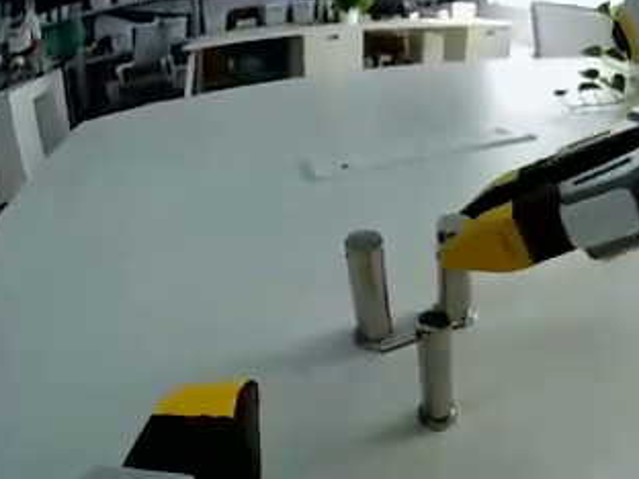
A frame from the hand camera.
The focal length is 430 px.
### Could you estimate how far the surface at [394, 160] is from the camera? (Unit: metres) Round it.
It's 0.47 metres away.

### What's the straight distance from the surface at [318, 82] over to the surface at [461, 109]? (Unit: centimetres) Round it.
Best guess: 38 centimetres.

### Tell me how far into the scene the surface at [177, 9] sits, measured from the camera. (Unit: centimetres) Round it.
449 centimetres, roughly.

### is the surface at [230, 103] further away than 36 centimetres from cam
Yes.

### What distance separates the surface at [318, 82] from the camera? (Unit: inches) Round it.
Its depth is about 36 inches.

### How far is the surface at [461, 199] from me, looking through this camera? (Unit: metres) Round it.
About 0.37 metres from the camera.

